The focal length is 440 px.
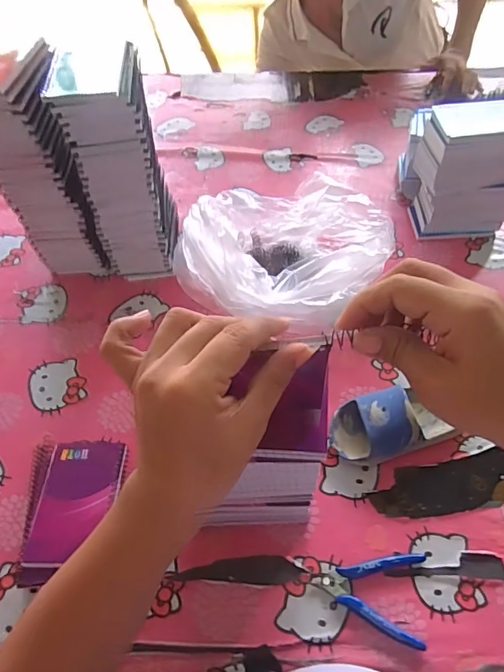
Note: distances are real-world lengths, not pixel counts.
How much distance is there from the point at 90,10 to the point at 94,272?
1296 mm

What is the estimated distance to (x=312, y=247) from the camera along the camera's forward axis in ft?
2.43

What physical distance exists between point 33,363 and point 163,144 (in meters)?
0.56

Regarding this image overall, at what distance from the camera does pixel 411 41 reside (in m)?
1.17

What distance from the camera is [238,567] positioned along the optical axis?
18.30 inches

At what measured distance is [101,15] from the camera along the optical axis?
62.56 inches

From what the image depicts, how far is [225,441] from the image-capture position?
0.726 ft

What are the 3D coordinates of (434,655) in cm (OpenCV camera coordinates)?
(18.0, 31.4, 40.2)

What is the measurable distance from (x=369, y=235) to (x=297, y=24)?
0.78m

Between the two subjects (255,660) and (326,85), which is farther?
(326,85)

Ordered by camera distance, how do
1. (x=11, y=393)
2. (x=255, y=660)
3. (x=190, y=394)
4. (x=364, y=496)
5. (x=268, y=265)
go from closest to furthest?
(x=190, y=394)
(x=255, y=660)
(x=364, y=496)
(x=11, y=393)
(x=268, y=265)

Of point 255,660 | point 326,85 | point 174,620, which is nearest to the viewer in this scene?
point 255,660

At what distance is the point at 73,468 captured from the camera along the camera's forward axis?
0.51m

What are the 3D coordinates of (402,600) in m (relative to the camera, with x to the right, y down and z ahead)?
(0.157, 0.276, 0.431)

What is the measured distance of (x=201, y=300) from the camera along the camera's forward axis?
2.313ft

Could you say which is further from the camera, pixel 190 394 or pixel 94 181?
pixel 94 181

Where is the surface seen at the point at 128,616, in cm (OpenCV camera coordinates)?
(-7.4, 17.0, 26.1)

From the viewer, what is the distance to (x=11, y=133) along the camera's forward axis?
573 millimetres

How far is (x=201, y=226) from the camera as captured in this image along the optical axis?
0.66m

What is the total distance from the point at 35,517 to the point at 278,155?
2.536ft

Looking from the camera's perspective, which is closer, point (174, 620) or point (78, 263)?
point (174, 620)

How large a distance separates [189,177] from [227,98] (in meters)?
0.30

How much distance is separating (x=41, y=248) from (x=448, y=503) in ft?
2.23
